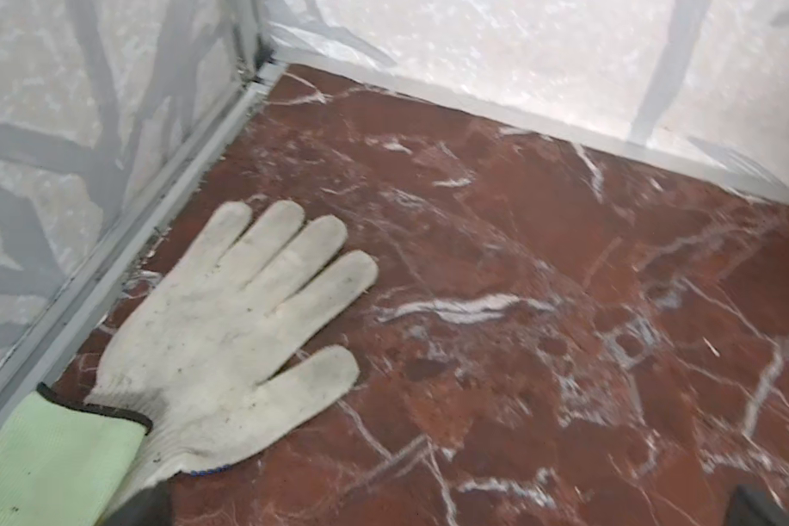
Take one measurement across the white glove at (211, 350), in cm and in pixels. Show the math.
Real size ≈ 12.9 cm
Edge pixels: (147, 298), (300, 423)
Apparent size = sqrt((300 - 147)^2 + (423 - 298)^2) = 198 px
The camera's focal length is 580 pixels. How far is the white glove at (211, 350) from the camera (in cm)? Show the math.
Depth = focal length * real size / apparent size = 580 * 12.9 / 198 = 37.8 cm
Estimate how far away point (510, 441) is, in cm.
35.2
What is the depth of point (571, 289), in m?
0.423
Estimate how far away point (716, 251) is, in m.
0.460
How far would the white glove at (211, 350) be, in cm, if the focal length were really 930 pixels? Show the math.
Depth = focal length * real size / apparent size = 930 * 12.9 / 198 = 60.6 cm
